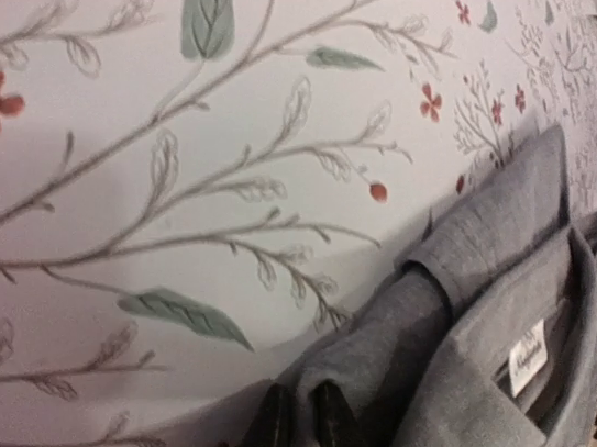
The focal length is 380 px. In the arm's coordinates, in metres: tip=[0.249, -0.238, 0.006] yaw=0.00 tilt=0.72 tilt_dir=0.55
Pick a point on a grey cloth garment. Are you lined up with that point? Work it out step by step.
Grey cloth garment: pixel (419, 369)
Going straight down, the gripper lands at: (292, 389)
Error right in the image ≈ 0.048 m
Error up in the image ≈ -0.008 m, after correcting for the viewing angle (in raw pixels, the point is above the landing spot)
Image right, in the arm's axes = (cos(yaw), sin(yaw)) = (cos(0.00), sin(0.00)) = (1.000, 0.000)
Image up, in the arm's axes = (-sin(yaw), cos(yaw)) = (0.000, 1.000)
Move = error right · image right + error up · image up = 0.048 · (1.000, 0.000) + (-0.008) · (0.000, 1.000) = (0.048, -0.008) m
Goal = tip + move = (0.249, -0.238) + (0.048, -0.008) = (0.297, -0.246) m
Length of the move = √(0.048² + (-0.008)²) = 0.049 m
Lined up (within 0.02 m)? 0.049 ≥ 0.02, so no
